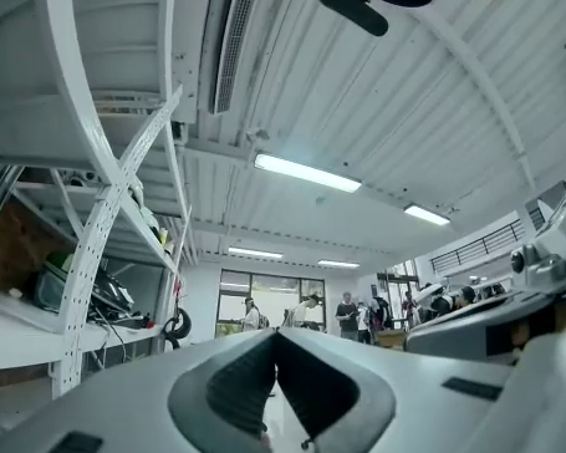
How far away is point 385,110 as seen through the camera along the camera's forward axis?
1.594 m

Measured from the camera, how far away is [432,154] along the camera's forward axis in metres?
1.991

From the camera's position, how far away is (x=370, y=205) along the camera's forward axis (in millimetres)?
3047

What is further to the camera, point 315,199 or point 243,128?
point 315,199

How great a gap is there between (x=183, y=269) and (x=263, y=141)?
172.52 inches

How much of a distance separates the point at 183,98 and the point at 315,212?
2575 mm

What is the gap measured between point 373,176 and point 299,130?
1242 millimetres

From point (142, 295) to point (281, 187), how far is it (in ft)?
7.100

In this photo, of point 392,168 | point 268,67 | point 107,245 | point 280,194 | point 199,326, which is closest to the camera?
point 107,245

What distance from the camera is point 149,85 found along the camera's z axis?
0.526 m

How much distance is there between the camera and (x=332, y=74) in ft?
4.416

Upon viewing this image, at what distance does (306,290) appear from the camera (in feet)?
17.857

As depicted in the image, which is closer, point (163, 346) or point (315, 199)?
point (163, 346)

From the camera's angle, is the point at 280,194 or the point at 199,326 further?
the point at 199,326

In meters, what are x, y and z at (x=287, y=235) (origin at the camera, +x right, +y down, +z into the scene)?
(0.110, 0.204, 4.078)

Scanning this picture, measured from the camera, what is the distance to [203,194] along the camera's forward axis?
9.218ft

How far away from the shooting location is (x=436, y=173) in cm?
225.5

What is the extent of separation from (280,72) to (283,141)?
2.384 feet

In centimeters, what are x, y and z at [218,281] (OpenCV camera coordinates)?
(-177.0, 152.2, 482.8)

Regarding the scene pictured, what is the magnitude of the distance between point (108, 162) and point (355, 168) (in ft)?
8.071

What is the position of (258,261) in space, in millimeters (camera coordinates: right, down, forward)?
(-742, 1065, 5502)

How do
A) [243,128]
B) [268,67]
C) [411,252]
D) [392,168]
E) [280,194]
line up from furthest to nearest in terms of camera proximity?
[411,252] → [280,194] → [392,168] → [243,128] → [268,67]

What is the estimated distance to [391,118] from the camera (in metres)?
1.669
